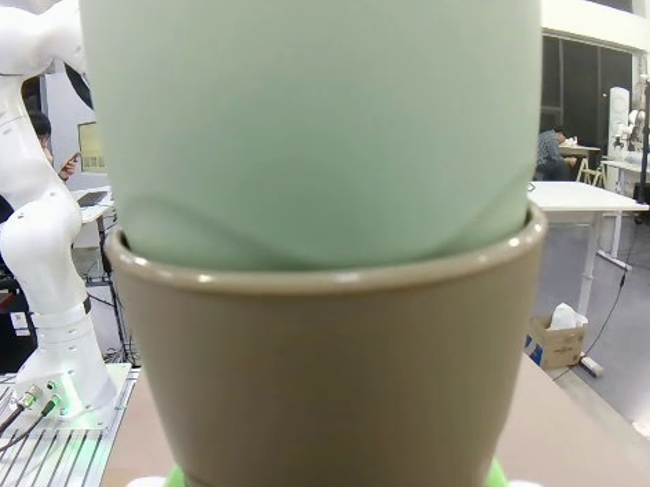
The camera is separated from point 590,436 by 51.7 centimeters.
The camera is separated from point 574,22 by 572.6 centimeters.
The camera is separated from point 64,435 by 75.2 centimeters.
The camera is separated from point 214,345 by 6.8 centimeters.
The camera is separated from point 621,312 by 288.5 centimeters.
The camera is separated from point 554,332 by 219.1 centimeters.
